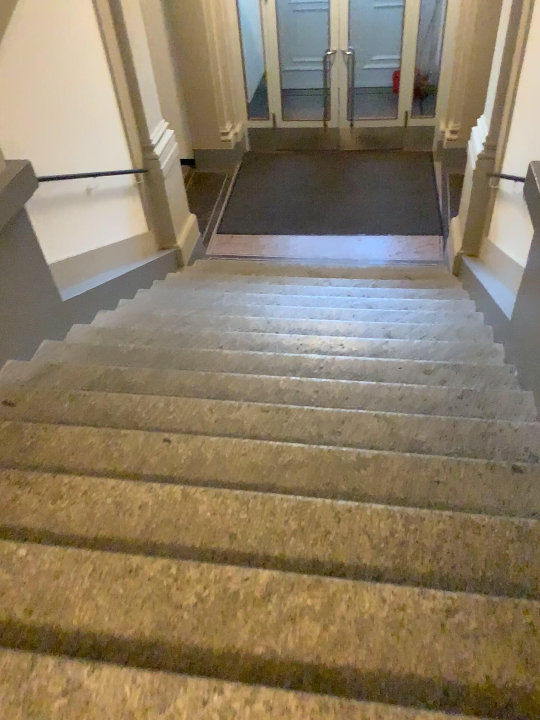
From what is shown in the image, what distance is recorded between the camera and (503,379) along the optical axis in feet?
9.91

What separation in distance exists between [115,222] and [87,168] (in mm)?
559

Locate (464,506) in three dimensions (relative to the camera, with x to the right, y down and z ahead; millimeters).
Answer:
(628, 495, 1916)

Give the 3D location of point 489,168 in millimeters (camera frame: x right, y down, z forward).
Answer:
(1677, -1396, 4527)

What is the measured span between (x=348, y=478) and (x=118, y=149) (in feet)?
12.1

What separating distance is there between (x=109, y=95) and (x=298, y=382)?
2984mm

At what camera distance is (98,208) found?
4.40 m

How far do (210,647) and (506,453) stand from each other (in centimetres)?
137

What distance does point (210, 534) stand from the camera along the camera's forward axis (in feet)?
5.95

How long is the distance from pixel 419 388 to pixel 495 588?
4.62ft

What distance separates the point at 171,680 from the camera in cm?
126

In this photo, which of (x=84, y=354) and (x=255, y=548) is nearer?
(x=255, y=548)

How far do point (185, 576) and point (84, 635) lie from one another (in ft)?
0.91

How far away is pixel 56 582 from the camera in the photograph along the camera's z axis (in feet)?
5.15

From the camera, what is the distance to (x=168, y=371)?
3061 millimetres

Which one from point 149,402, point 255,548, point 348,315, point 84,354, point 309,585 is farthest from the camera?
point 348,315

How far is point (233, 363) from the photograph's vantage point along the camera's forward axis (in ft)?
10.5

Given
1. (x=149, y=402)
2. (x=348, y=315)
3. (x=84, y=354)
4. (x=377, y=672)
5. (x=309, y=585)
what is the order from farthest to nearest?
(x=348, y=315) > (x=84, y=354) > (x=149, y=402) > (x=309, y=585) > (x=377, y=672)

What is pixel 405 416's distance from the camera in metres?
2.60

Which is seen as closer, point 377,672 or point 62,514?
point 377,672

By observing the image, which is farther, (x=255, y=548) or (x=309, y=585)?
(x=255, y=548)

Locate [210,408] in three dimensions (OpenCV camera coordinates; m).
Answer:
(-0.26, 0.25, 2.65)

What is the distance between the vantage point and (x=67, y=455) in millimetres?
2229
